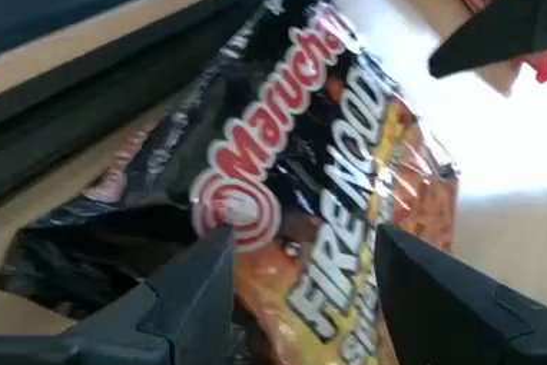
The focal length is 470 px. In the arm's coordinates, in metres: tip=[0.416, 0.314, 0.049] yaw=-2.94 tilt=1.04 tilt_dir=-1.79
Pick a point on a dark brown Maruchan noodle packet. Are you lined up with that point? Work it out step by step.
Dark brown Maruchan noodle packet: pixel (292, 155)
Where the gripper would land if lowered vertically: (276, 255)
Error right in the picture ~ 0.003 m
Error up in the picture ~ 0.028 m
Picture right, in the arm's axes = (cos(yaw), sin(yaw)) = (cos(-2.94), sin(-2.94)) = (-0.980, -0.200)
Picture up, in the arm's axes = (-sin(yaw), cos(yaw)) = (0.200, -0.980)
Move = error right * picture right + error up * picture up = 0.003 * (-0.980, -0.200) + 0.028 * (0.200, -0.980) = (0.003, -0.028) m
New position = tip + move = (0.416, 0.314) + (0.003, -0.028) = (0.419, 0.286) m
Length of the move = sqrt(0.003**2 + (-0.028)**2) = 0.028 m
Lined up (within 0.02 m)? 0.028 >= 0.02, so no
